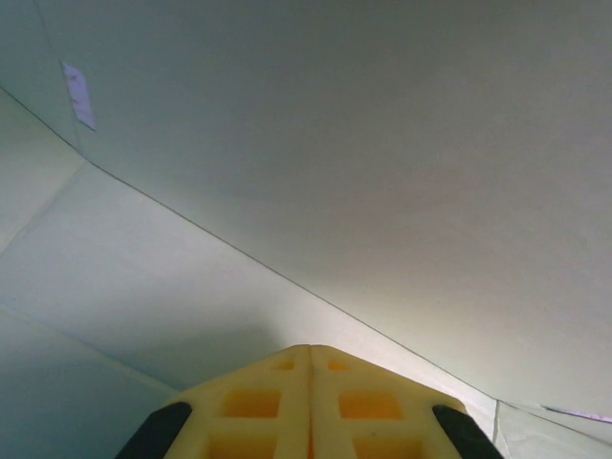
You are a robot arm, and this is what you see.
Prompt: Which one's further back, the point at (247, 400) or the point at (283, 324)?
Response: the point at (283, 324)

Prompt: Now find how far the point at (260, 382) is from the point at (356, 369). Roughly is fine.
Response: 2 cm

Prompt: What distance separates the point at (260, 382) from the camera? Roughly is fine.
Response: 7 cm

